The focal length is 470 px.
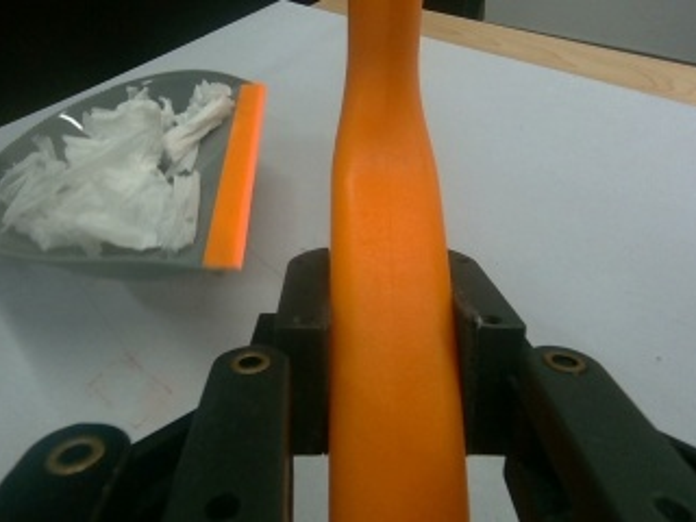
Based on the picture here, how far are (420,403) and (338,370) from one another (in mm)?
15

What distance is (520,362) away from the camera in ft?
0.247

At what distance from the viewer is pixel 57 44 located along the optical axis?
475 millimetres

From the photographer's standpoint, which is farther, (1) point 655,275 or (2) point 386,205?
(1) point 655,275

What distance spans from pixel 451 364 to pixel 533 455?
0.060ft

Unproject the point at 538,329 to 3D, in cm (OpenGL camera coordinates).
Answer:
(9.4, -3.4, -23.7)

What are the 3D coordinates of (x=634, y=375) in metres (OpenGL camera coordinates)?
(0.128, -0.051, -0.214)

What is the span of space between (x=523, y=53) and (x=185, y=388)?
430 millimetres

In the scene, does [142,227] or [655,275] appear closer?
[142,227]

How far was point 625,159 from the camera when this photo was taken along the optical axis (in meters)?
0.315

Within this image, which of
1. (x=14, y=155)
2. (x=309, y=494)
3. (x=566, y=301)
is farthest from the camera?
(x=14, y=155)

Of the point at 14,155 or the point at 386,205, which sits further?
the point at 14,155

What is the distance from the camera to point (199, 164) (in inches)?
10.07

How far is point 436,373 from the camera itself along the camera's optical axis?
0.260 ft

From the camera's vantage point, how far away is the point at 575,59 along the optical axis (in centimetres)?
44.6

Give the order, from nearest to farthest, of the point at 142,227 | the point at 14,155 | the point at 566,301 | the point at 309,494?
the point at 309,494 → the point at 142,227 → the point at 566,301 → the point at 14,155

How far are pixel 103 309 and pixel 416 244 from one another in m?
0.251

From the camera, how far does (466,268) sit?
0.317 ft

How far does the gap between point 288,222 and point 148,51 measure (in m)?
0.364

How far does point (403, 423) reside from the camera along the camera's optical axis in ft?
0.248

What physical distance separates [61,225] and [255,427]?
8.44 inches

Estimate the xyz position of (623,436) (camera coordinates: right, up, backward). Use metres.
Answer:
(0.032, -0.021, -0.056)

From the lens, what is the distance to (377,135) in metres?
0.104
